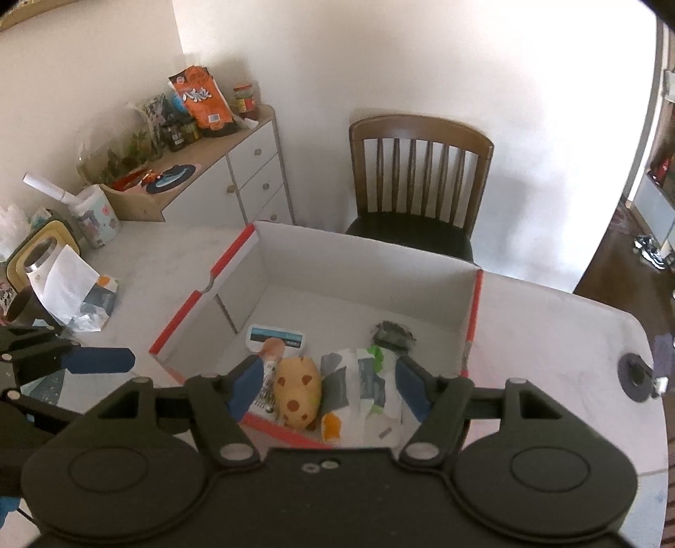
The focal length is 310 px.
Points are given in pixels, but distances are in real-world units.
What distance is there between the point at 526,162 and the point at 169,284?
105.0 centimetres

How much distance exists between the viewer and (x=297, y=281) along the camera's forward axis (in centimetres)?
43.0

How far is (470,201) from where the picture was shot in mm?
928

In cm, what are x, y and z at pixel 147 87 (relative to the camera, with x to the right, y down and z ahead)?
(-61.8, -67.8, 76.7)

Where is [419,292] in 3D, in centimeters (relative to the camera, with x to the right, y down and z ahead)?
(10.2, 0.6, 35.5)

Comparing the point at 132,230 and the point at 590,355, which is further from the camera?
the point at 132,230

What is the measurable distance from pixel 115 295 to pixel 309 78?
85.2cm

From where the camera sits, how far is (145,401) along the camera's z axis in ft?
0.226

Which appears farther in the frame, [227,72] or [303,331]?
[227,72]

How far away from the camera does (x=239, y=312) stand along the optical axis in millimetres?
395

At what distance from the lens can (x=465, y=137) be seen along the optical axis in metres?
0.796

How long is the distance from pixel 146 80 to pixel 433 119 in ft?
3.135

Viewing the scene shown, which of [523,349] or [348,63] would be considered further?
[348,63]

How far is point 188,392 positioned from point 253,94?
3.687 ft

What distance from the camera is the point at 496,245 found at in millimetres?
1103

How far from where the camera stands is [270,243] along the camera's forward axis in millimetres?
394

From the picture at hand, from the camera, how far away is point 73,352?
5.77 inches

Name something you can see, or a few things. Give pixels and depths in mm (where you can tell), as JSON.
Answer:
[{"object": "white sideboard", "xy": [253, 177], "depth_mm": 959}, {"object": "black round disc", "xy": [635, 375]}, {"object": "flowered tub", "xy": [91, 215], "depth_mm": 532}, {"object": "steel cup", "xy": [38, 261]}, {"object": "orange snack bag", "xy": [203, 99], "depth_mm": 776}]
